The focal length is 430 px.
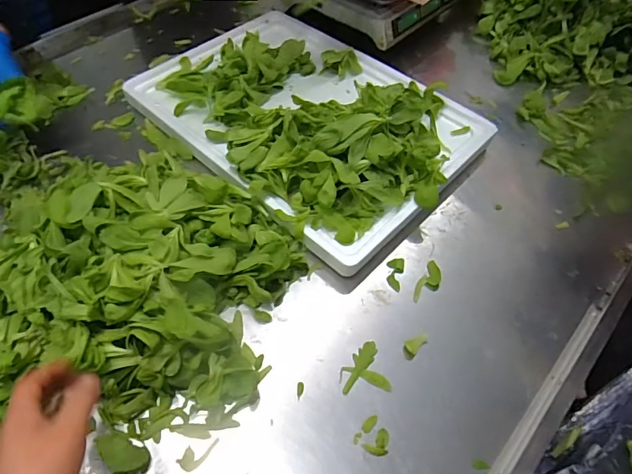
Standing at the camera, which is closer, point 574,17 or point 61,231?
point 61,231

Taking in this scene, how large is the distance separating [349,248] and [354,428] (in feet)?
0.721

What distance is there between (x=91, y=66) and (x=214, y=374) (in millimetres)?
669

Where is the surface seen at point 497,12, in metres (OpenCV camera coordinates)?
(0.389, -0.482, 0.938)

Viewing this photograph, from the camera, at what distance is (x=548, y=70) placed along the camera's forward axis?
0.844 m

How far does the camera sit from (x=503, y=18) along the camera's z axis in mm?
927

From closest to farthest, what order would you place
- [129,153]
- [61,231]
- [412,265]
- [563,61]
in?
[61,231] → [412,265] → [129,153] → [563,61]

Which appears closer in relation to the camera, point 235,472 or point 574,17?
point 235,472

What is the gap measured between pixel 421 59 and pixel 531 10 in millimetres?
239

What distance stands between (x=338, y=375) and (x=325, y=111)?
39.3 centimetres

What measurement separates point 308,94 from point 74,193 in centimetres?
42.8

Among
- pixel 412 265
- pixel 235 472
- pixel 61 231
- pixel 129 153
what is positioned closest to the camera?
pixel 235 472

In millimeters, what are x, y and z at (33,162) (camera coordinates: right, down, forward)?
(-444, -118, 653)

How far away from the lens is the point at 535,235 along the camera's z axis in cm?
65.0

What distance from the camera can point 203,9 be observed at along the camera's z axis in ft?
3.141

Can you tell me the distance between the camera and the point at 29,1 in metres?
1.196

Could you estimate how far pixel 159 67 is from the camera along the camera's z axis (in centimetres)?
77.8

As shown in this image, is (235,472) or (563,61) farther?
(563,61)

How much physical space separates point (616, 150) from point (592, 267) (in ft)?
0.900

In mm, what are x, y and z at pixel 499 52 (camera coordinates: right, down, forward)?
(370, -373, 886)

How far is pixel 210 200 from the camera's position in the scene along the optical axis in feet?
1.873

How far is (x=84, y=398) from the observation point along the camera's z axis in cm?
34.1

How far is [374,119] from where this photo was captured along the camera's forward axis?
1.955 ft
